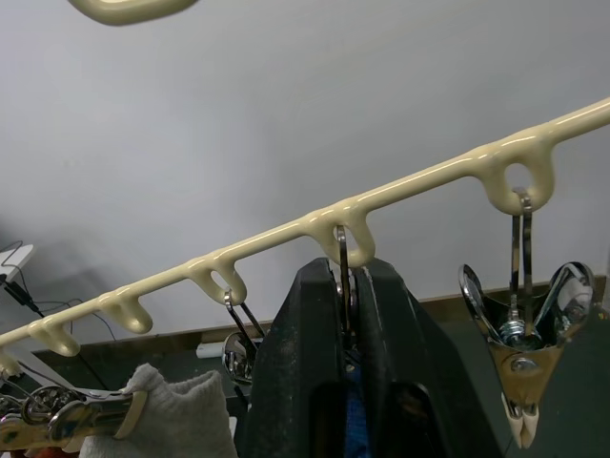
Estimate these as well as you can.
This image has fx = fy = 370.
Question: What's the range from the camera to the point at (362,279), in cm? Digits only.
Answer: 8.5

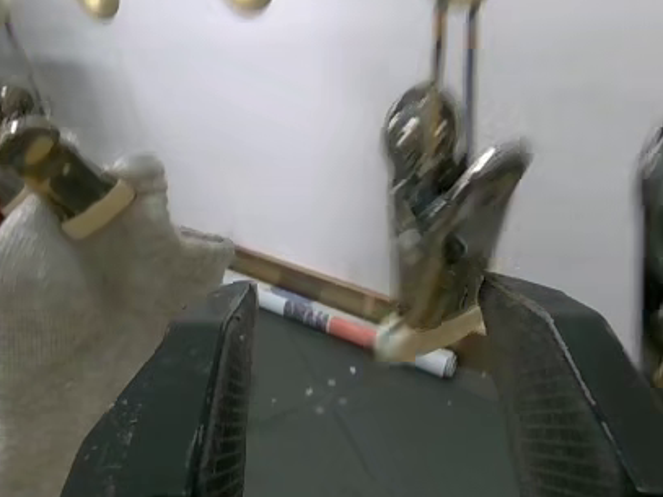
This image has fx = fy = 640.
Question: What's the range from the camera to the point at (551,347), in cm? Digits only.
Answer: 7.9

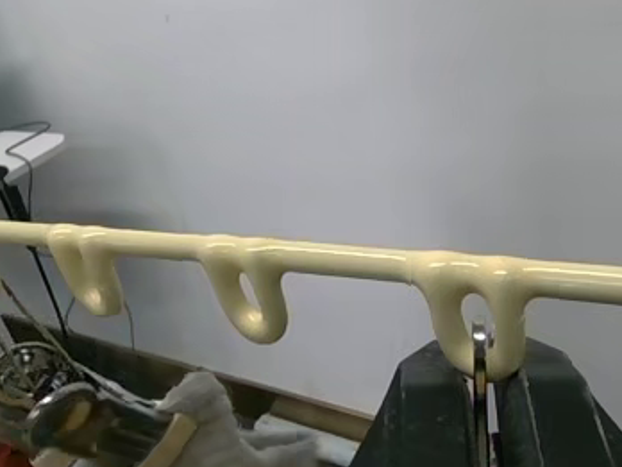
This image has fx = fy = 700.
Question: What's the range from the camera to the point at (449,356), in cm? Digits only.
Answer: 8.6

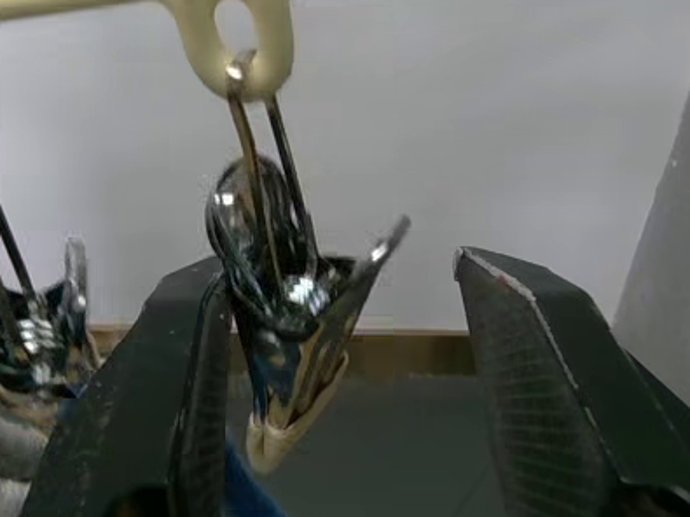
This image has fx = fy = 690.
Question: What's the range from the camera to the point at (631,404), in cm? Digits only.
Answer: 7.0

